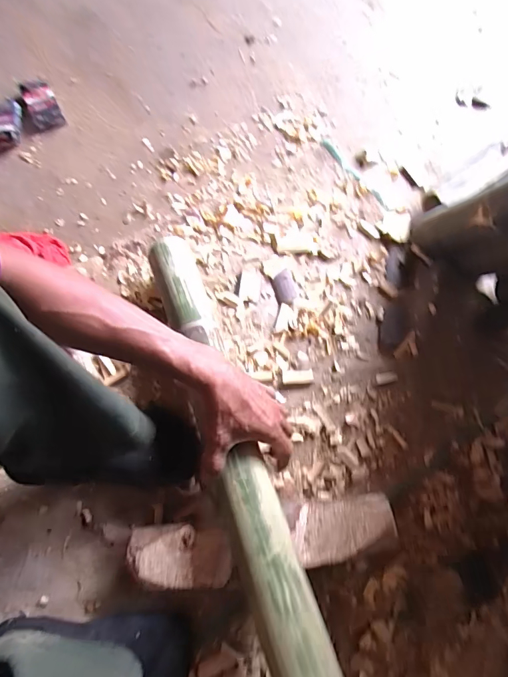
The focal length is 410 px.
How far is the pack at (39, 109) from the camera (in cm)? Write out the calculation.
Endpoints: (30, 81), (52, 130)
Physical size ≈ 10.8 cm
Size in pixels = √((52 − 30)² + (130 − 81)²) = 54 px
Depth = focal length × physical size / size in pixels = 410 × 10.8 / 54 = 82.0 cm
